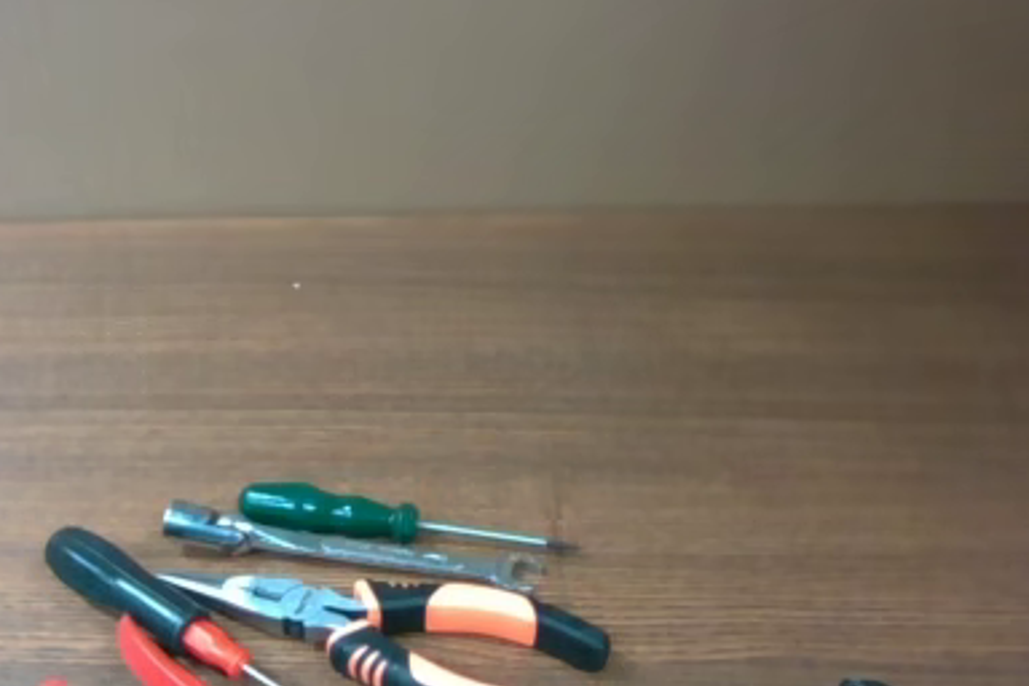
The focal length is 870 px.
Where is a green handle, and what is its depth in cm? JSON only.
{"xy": [282, 505], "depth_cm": 34.4}
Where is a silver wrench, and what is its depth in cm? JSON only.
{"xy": [191, 523], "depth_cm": 34.3}
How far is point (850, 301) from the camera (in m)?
0.501
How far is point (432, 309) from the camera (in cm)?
50.1
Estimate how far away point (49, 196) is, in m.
0.607
